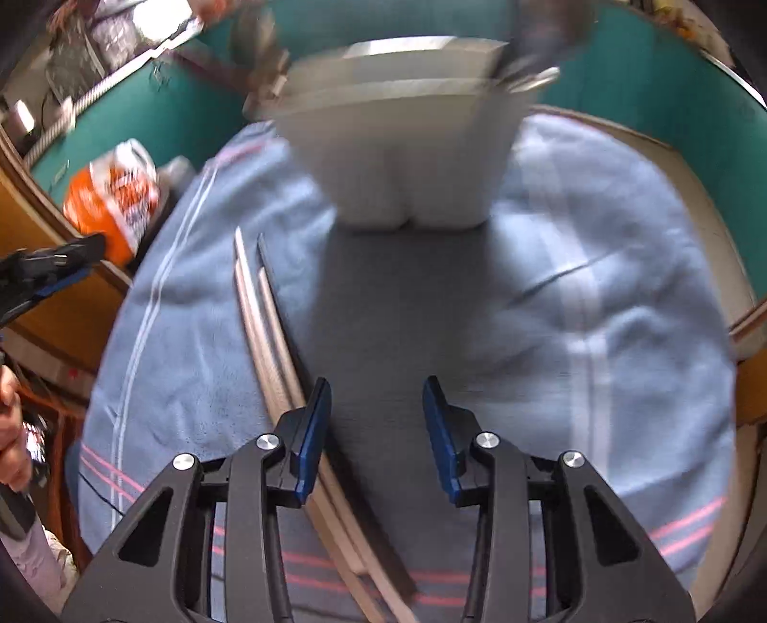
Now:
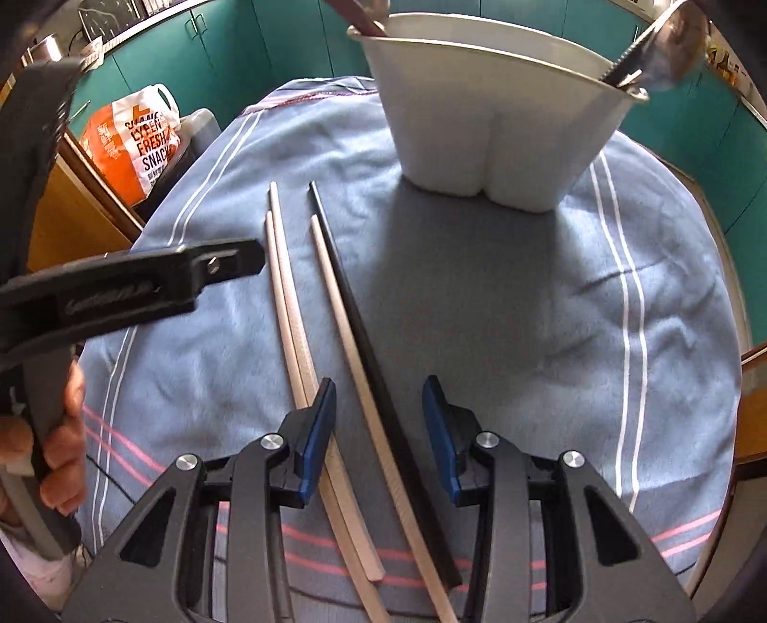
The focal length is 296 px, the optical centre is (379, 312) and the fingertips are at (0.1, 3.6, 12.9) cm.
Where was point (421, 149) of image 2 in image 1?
[341, 196]
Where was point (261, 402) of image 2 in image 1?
[232, 440]
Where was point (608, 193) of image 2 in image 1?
[546, 190]
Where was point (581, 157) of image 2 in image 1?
[487, 168]
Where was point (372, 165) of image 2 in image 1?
[310, 211]
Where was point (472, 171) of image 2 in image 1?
[393, 204]
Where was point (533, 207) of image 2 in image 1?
[462, 224]
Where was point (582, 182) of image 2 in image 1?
[513, 186]
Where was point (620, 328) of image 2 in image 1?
[568, 332]
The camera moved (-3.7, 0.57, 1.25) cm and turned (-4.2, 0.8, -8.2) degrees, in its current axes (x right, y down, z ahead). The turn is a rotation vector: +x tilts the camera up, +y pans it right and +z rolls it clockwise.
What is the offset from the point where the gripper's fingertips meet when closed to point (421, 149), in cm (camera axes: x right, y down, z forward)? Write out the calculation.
Match in image 1: (341, 196)
Lens distortion: too large to triangulate
Depth by eye ≈ 14.2 cm
Right of the camera ≈ 2.3 cm
Down from the camera ≈ -8.8 cm
Offset = (right, down, depth) − fingertips = (2.3, -8.8, 14.2) − (0.1, 3.6, 12.9) = (2.2, -12.4, 1.3) cm
Would the fingertips close on that exact spot? no
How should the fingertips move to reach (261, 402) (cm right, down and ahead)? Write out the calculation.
Match in image 1: (232, 440)
Lens distortion: too large to triangulate
Depth by eye ≈ 13.0 cm
Right of the camera ≈ -5.7 cm
Down from the camera ≈ 4.4 cm
Offset = (right, down, depth) − fingertips = (-5.7, 4.4, 13.0) − (0.1, 3.6, 12.9) = (-5.8, 0.8, 0.1) cm
Would the fingertips close on that exact spot? no
